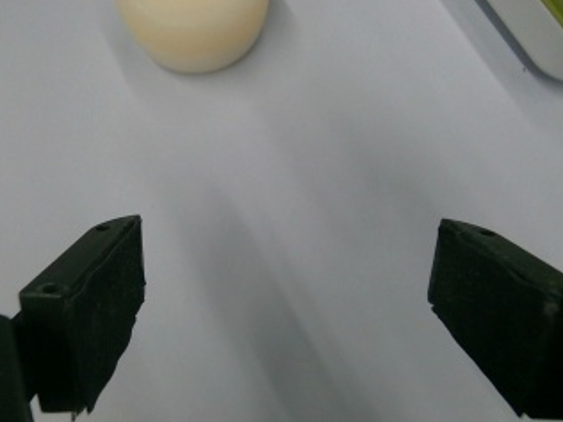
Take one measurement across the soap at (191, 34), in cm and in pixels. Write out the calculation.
Real size ~ 5.4 cm
Endpoints: (132, 34), (259, 34)
Size in the image = 259 - 132 = 127 px
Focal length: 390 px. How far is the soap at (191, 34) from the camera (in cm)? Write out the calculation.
Depth = focal length * real size / size in the image = 390 * 5.4 / 127 = 16.6 cm
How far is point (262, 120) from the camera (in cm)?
17.7
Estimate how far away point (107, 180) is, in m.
0.172
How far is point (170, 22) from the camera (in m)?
0.152
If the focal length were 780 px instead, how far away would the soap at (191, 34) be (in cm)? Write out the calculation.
Depth = focal length * real size / size in the image = 780 * 5.4 / 127 = 33.2 cm
